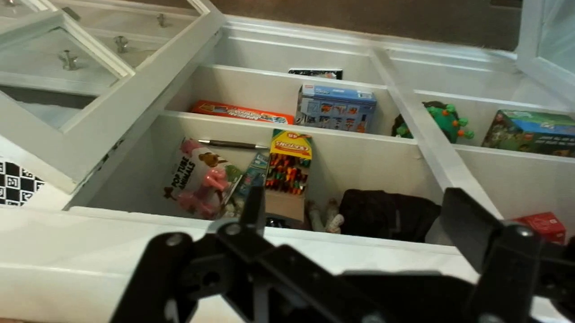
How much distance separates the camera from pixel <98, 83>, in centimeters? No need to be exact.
55 cm

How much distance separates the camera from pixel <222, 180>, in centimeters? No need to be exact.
66 cm

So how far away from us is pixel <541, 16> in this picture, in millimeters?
1008 mm

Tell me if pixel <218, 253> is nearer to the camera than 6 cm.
no

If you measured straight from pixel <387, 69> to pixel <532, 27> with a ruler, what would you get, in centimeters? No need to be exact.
52 cm

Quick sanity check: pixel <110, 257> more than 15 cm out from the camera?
yes

